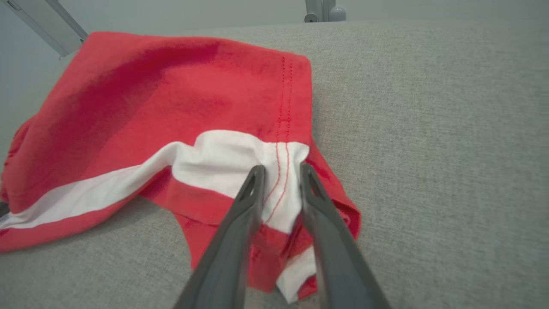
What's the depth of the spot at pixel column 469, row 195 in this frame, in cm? 10.9
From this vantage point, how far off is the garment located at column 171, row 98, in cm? 13.5
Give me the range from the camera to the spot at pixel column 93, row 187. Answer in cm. 13.9
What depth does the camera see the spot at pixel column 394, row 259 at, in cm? 10.2
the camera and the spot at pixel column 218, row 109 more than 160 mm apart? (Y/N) N.
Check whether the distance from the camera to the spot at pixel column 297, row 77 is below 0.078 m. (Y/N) N.
